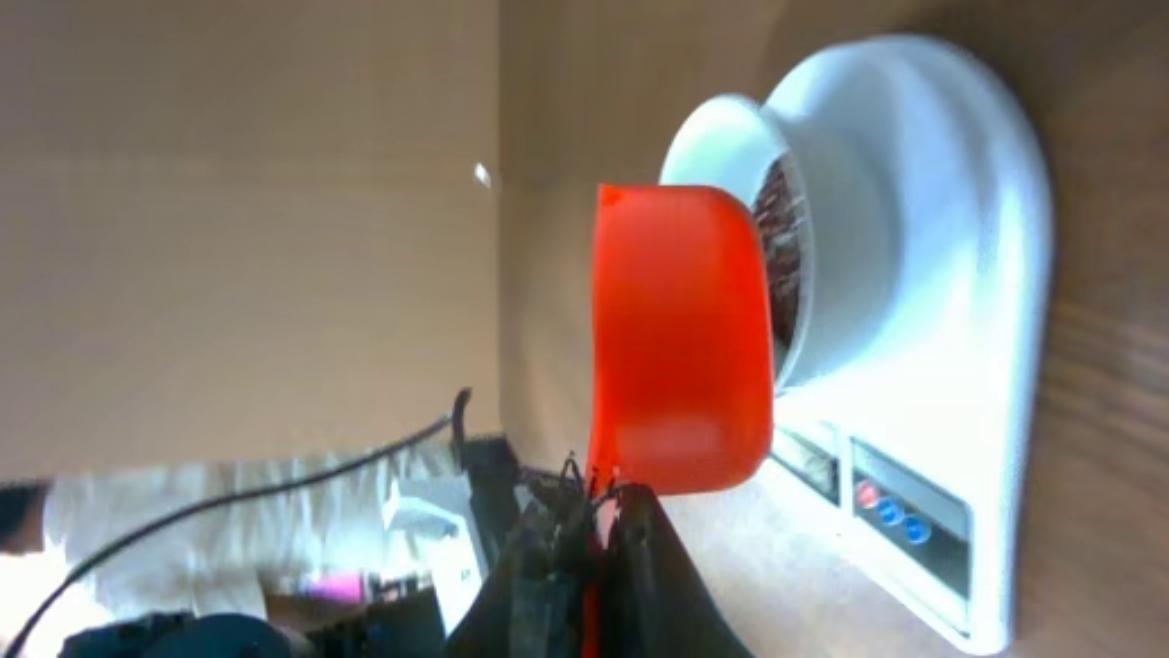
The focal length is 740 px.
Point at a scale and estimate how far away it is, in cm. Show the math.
Position in the image: (894, 123)
Edge pixels: (806, 62), (1014, 551)
Span in the image = sqrt((1014 - 806)**2 + (551 - 62)**2) = 531 px
Physical span ~ 19.8 cm
Depth = focal length * physical span / span in the image = 740 * 19.8 / 531 = 27.6 cm
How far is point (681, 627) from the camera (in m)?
0.060
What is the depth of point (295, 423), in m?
1.052
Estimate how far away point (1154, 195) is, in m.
0.213
